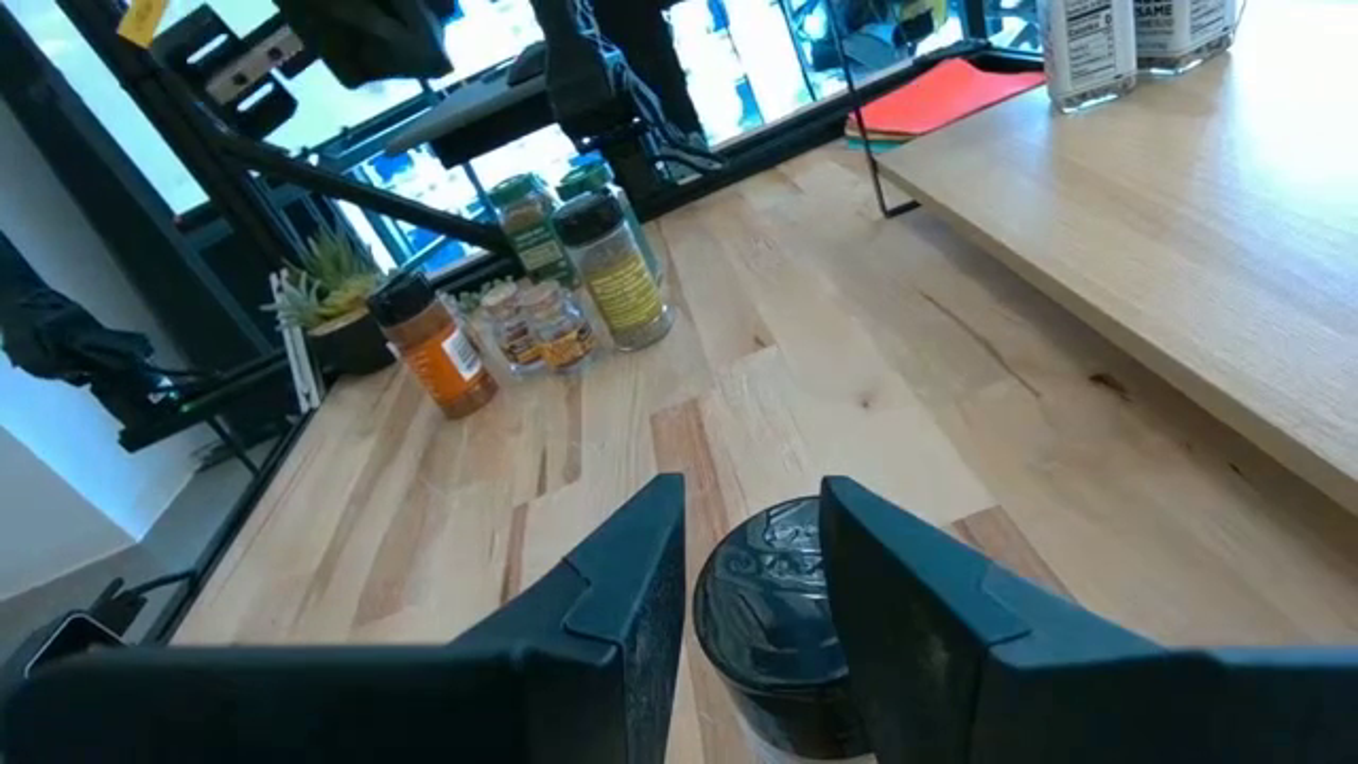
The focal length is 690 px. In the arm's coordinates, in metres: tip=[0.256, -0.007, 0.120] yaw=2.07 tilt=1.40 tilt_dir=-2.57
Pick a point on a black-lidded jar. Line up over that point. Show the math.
Black-lidded jar: at (773, 616)
Where the gripper would land: (796, 592)
Offset right in the image ≈ -0.004 m
Offset up in the image ≈ -0.003 m
Image right, in the arm's axes = (cos(yaw), sin(yaw)) = (cos(2.07), sin(2.07)) = (-0.479, 0.878)
Image up, in the arm's axes = (-sin(yaw), cos(yaw)) = (-0.878, -0.479)
Move = offset right · image right + offset up · image up = -0.004 · (-0.479, 0.878) + (-0.003) · (-0.878, -0.479) = (0.005, -0.002) m
New position = tip + move = (0.256, -0.007) + (0.005, -0.002) = (0.261, -0.009) m
Length of the move = √(0.005² + (-0.002)²) = 0.005 m
Lined up already (within 0.02 m)? 0.005 < 0.02, so yes
